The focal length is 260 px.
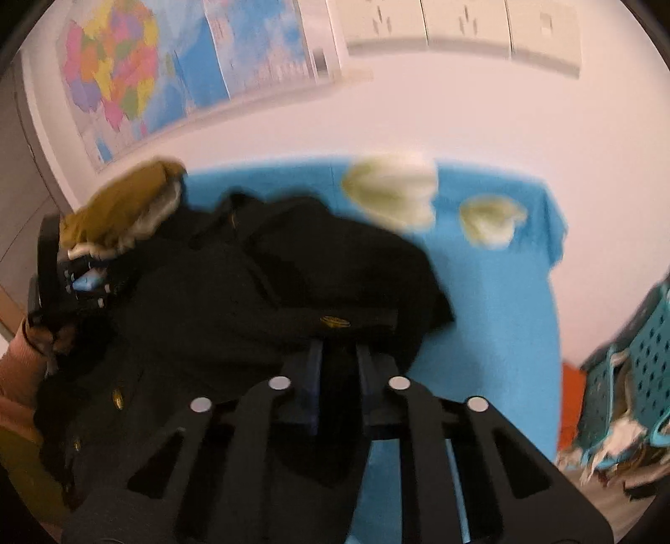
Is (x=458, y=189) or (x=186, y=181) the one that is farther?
(x=186, y=181)

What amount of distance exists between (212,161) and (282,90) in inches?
7.42

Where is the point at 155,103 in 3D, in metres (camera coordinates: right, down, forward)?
(-0.333, -0.304, 0.308)

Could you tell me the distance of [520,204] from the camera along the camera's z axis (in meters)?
0.24

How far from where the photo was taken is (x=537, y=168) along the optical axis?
0.678ft

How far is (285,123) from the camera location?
11.40 inches

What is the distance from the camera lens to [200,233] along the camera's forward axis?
0.904 feet

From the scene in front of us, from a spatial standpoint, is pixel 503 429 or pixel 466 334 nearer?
pixel 503 429

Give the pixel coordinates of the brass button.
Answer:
(335, 321)

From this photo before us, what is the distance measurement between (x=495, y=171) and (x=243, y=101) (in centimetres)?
32.8

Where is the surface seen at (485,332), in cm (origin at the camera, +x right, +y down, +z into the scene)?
(10.7, 4.6, 16.1)

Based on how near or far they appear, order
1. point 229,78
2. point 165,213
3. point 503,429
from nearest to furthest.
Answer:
point 503,429 → point 229,78 → point 165,213

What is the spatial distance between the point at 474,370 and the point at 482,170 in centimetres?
21.3

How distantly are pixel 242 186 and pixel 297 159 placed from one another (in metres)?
0.10

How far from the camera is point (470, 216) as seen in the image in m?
0.27

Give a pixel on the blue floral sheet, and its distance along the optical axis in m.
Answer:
(503,301), 0.174 m

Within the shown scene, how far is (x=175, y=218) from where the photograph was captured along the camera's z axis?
0.36 meters

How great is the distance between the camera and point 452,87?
0.19 m

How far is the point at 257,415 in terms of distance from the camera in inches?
2.42
